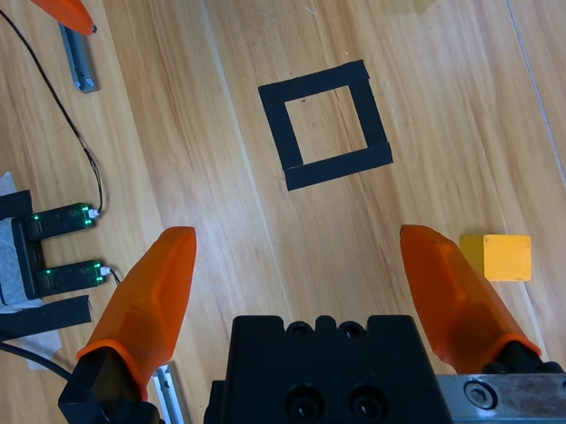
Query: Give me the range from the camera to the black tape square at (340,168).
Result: 33.1 centimetres
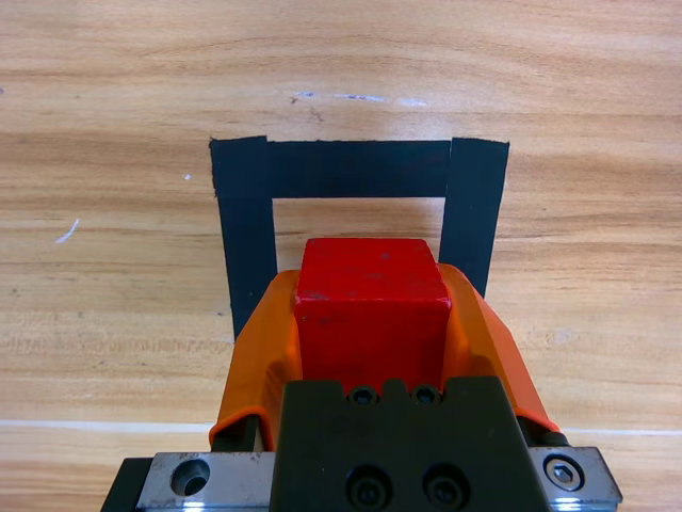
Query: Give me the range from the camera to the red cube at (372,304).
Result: 10.9 centimetres
